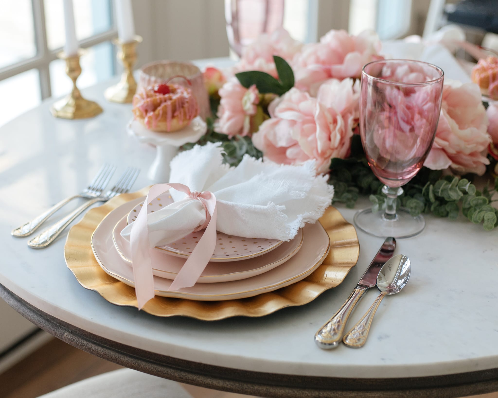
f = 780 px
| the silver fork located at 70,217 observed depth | 951 millimeters |
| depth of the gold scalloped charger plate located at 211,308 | 781 millimeters |
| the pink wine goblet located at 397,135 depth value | 882 millimeters |
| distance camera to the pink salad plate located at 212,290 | 796 millimeters |
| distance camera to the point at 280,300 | 788 millimeters |
